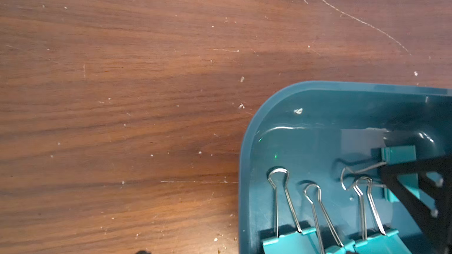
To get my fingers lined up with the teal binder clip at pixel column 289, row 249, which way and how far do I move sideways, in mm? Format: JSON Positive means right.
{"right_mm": 38}

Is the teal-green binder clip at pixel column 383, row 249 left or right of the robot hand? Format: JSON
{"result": "right"}

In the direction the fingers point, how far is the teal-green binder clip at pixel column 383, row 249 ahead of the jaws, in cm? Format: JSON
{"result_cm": 6.2}

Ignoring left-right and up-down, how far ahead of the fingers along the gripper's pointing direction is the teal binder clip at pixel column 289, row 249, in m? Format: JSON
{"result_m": 0.051}

